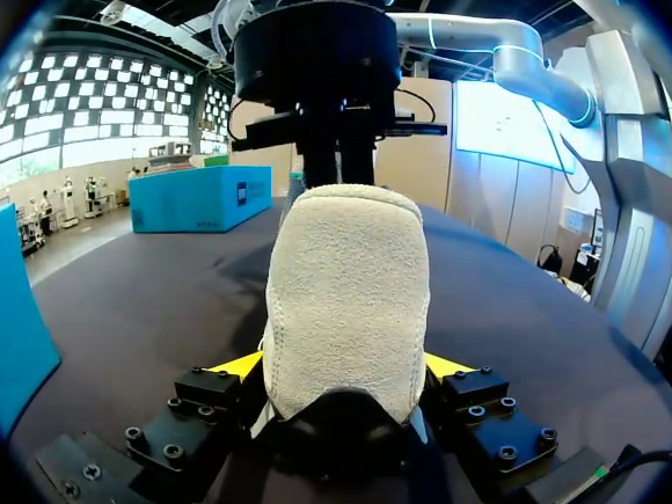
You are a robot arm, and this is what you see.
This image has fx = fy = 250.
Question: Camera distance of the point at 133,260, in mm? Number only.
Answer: 319

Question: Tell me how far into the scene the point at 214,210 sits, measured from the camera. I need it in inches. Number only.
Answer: 18.2

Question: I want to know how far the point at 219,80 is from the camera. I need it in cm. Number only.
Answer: 514.4

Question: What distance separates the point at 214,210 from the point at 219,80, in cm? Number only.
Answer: 740.7

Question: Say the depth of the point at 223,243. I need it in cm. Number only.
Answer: 41.1

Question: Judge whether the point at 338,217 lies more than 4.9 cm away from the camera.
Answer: yes

